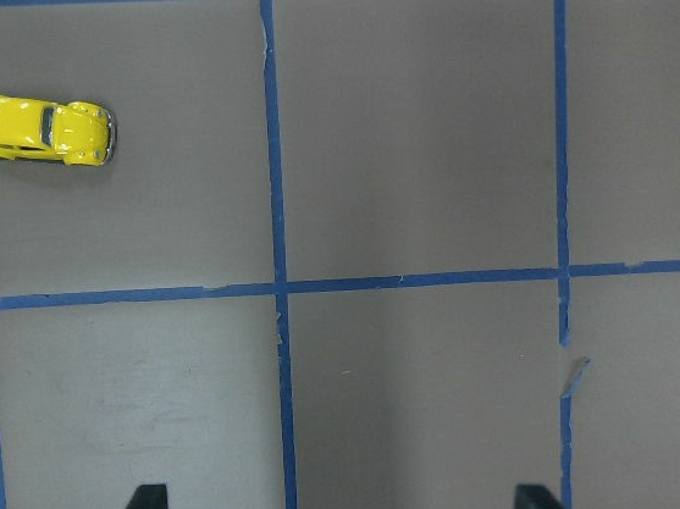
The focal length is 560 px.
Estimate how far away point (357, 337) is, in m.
0.48
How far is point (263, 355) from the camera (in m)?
0.48
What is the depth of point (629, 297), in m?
0.49
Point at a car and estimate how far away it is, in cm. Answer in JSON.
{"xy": [3, 127], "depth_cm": 42.7}
